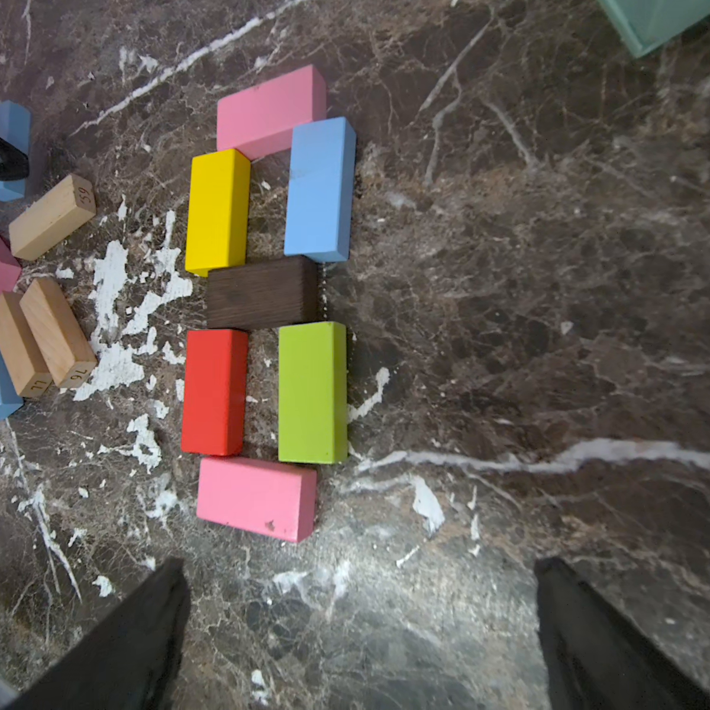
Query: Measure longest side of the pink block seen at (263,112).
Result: 6.3cm.
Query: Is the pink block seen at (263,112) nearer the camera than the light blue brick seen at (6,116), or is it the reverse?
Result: The pink block.
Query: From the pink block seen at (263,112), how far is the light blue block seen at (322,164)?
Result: 4.9cm.
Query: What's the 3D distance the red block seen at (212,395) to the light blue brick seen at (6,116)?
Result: 25.6cm.
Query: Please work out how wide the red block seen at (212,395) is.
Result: 3.3cm.
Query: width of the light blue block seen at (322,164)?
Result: 3.2cm.
